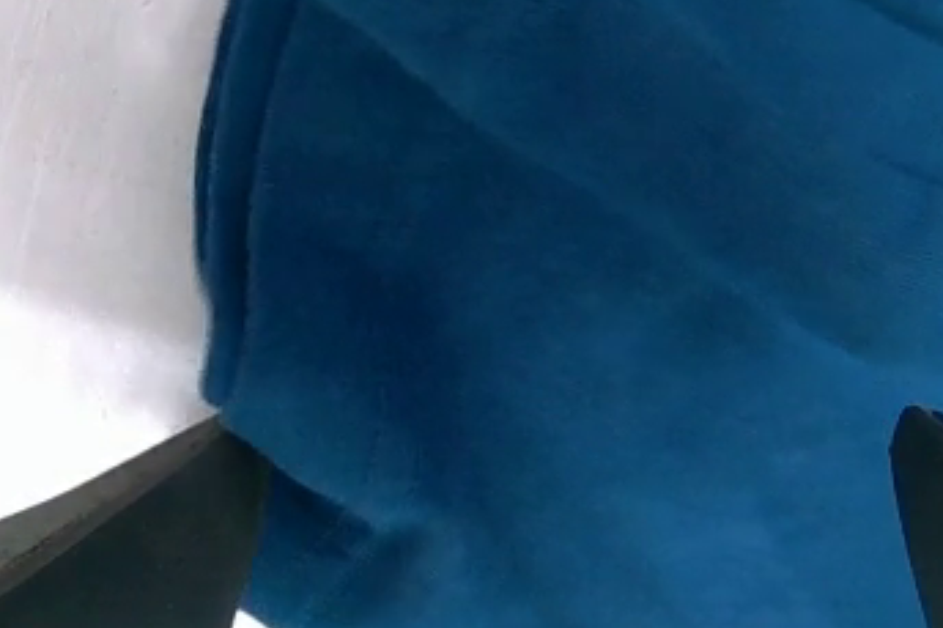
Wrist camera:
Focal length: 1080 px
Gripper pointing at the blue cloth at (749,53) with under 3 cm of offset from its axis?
No
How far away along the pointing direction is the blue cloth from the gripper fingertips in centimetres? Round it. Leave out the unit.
4
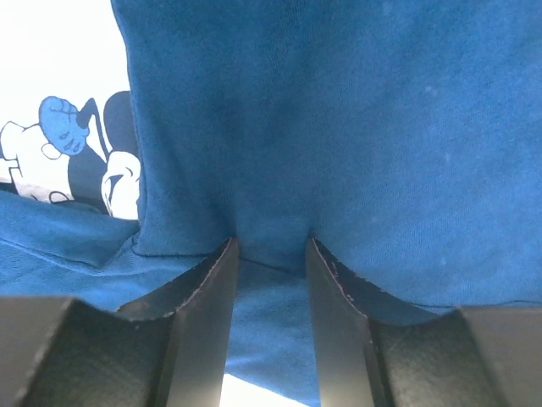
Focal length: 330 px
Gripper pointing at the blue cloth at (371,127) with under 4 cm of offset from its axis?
No
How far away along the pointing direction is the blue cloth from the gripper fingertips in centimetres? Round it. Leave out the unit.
2
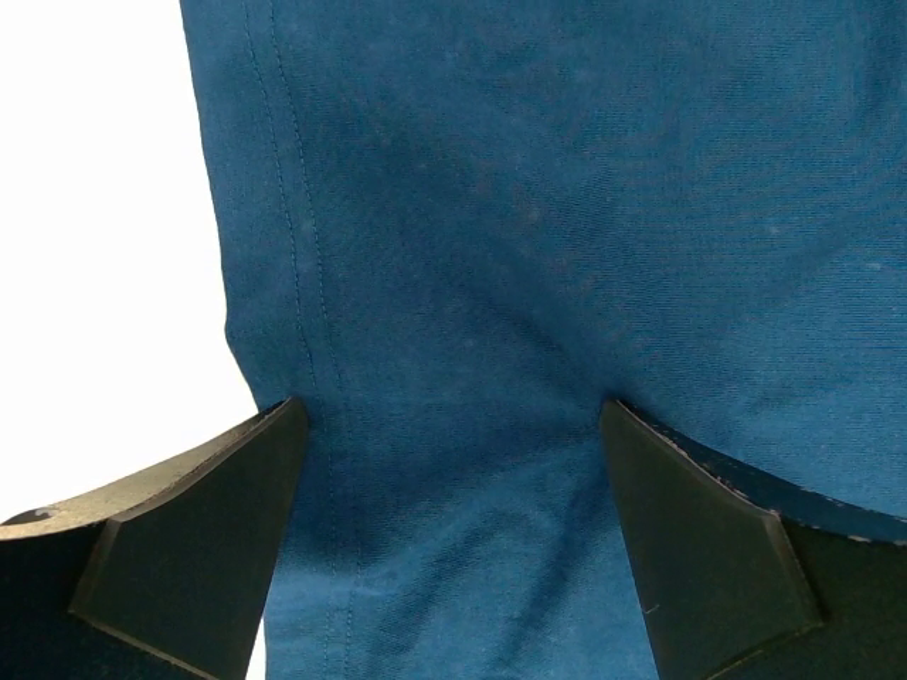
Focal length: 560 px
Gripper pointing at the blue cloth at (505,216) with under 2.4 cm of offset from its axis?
No
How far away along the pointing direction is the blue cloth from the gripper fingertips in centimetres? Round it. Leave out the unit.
3
